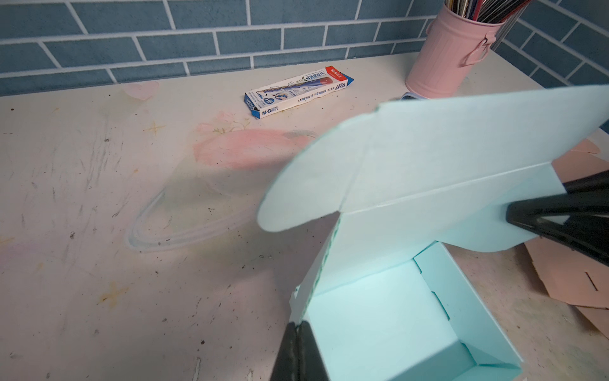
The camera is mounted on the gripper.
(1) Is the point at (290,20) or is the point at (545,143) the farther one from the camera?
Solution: The point at (290,20)
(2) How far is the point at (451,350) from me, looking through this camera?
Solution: 20.3 cm
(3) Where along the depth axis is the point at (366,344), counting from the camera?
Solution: 19.8 cm
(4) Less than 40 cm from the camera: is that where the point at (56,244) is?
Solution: Yes
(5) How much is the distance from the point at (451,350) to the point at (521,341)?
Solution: 8.3 cm
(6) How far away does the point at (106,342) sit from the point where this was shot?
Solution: 18.9 cm
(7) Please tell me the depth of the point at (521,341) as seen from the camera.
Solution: 21.7 cm
